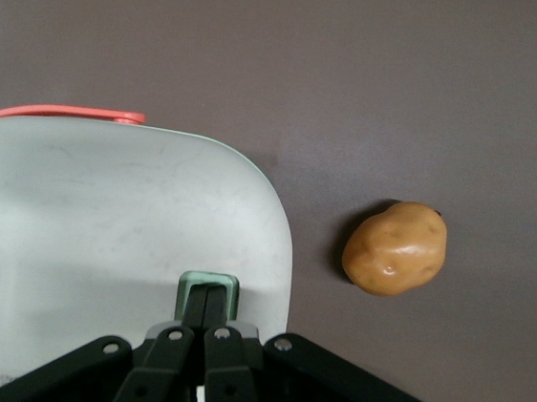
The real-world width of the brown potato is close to 8.9 cm.
